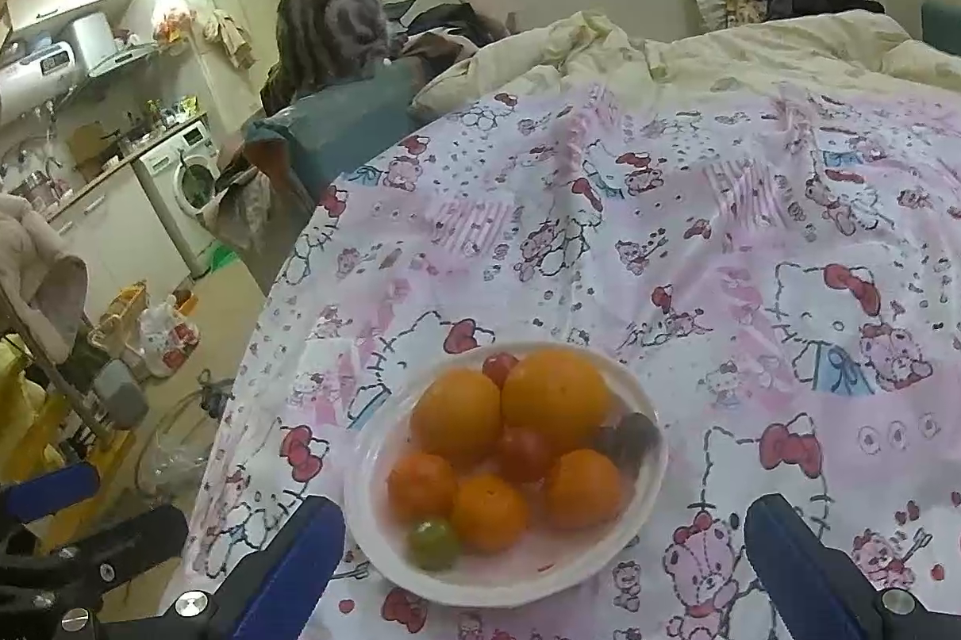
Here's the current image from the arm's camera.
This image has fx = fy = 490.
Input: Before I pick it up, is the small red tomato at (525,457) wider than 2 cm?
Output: Yes
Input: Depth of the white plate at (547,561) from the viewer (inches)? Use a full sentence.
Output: The estimated depth of the white plate at (547,561) from the camera is 9.7 in.
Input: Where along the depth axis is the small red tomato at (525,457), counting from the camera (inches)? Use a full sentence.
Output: The camera sees the small red tomato at (525,457) at a depth of 10.3 in.
